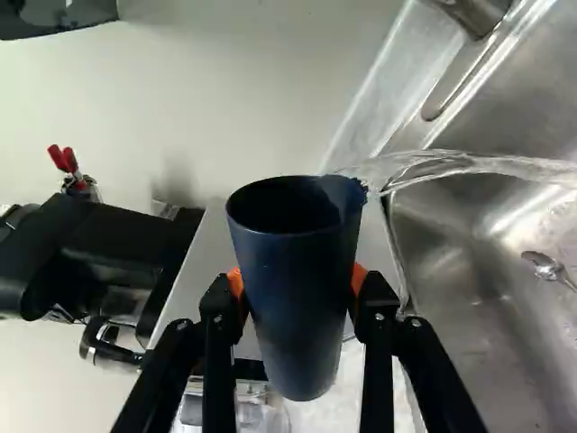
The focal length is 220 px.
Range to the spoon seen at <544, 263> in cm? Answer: ~30.2 cm
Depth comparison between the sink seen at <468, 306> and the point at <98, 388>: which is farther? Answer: The point at <98, 388>
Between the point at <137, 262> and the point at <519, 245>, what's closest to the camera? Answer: The point at <519, 245>
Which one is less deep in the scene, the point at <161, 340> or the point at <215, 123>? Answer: The point at <161, 340>
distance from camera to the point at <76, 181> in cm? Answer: ~46.2 cm
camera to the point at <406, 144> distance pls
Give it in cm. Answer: ~37.7 cm
